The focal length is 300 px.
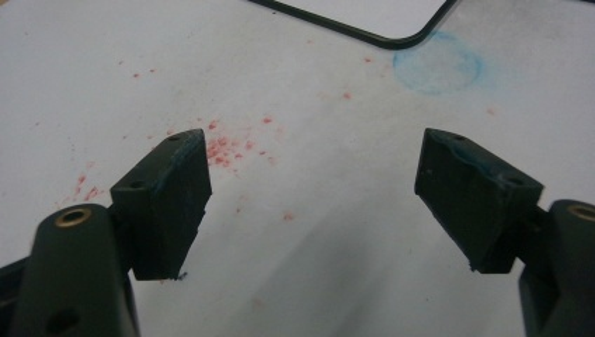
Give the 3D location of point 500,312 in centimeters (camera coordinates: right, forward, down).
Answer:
(7.1, 10.5, 5.1)

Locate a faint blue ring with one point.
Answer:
(437, 66)

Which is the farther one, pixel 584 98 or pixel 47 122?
pixel 47 122

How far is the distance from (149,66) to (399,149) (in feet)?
0.578

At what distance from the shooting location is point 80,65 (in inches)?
8.91

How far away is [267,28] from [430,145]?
153 mm

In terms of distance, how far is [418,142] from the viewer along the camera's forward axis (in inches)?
5.66

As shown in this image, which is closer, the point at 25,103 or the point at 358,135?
the point at 358,135

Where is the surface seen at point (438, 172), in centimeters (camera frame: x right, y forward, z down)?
(4.4, 9.4, 0.1)

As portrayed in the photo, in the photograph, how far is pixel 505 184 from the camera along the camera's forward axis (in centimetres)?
7.1

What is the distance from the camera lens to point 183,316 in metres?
0.123

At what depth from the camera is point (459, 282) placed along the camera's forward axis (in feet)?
0.367

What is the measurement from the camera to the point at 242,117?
17.1 centimetres

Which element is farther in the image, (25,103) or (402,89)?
(25,103)

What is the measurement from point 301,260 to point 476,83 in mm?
125

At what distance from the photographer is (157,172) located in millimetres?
79

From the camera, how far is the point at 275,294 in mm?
122
